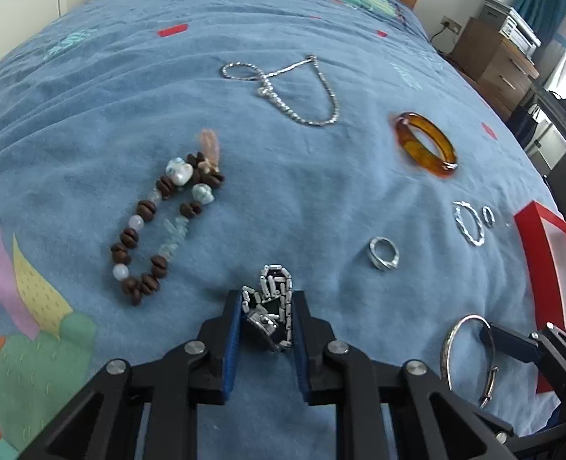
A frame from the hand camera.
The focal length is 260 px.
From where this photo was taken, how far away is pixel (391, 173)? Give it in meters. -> Approximately 0.176 meters.
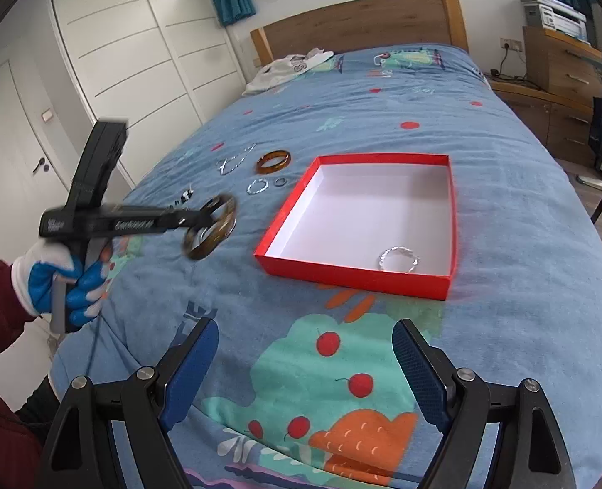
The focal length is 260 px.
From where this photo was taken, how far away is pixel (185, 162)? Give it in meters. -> Approximately 0.732 meters.
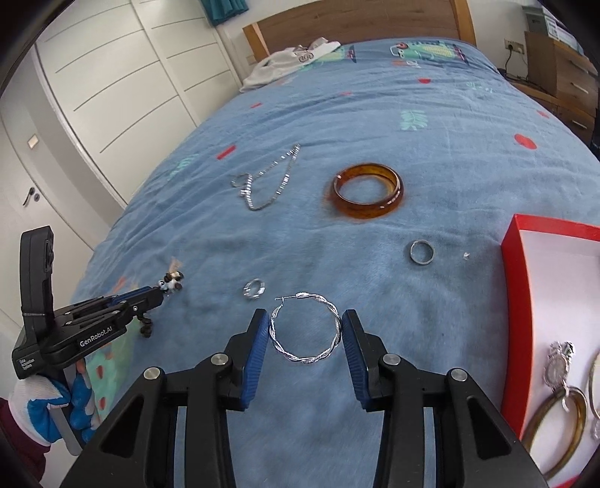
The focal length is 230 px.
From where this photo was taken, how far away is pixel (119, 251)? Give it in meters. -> Approximately 0.379 meters.
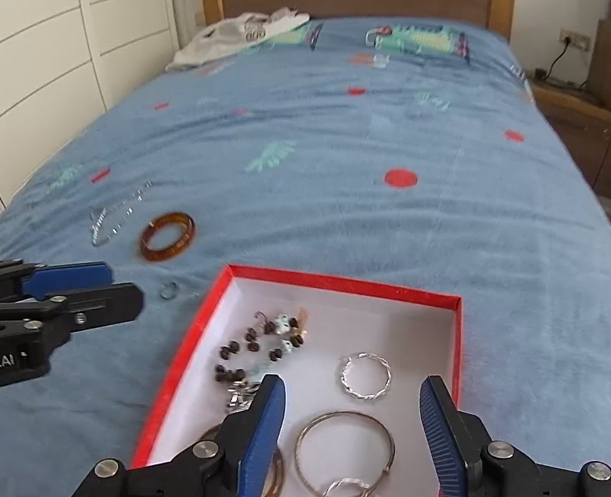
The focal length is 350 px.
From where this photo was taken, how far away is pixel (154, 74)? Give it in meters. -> Approximately 1.684 meters.
